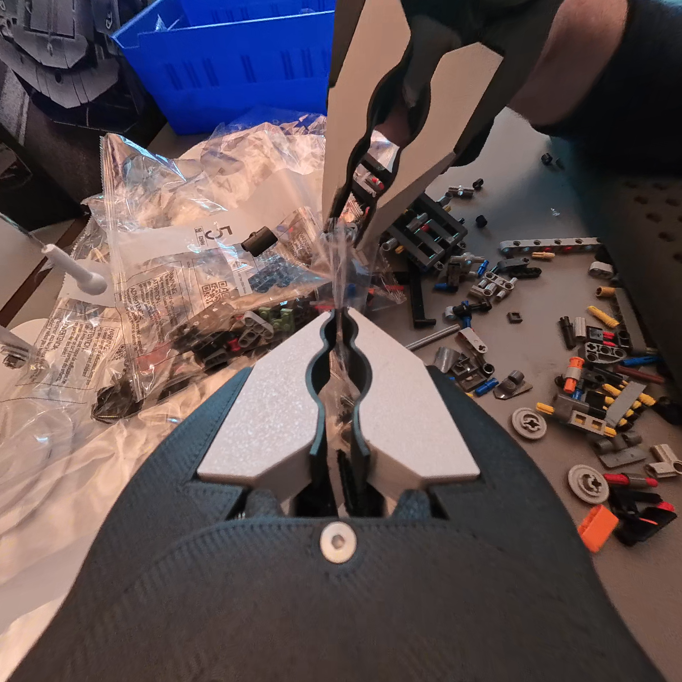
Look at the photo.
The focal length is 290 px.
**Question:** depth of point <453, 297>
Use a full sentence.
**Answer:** The camera depth at point <453, 297> is 231 millimetres.

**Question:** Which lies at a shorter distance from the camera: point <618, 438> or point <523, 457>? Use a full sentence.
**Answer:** Of the two, point <618, 438> and point <523, 457>, the one nearest the camera is point <523, 457>.

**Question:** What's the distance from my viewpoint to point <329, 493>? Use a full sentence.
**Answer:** Relative to the camera, point <329, 493> sits at a depth of 164 millimetres.

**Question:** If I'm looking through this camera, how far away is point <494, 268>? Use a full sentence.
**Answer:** Looking through the camera, point <494, 268> is about 236 millimetres away.

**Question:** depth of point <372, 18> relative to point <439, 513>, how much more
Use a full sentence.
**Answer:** The additional distance from the camera to point <372, 18>, beyond point <439, 513>, is 70 millimetres.

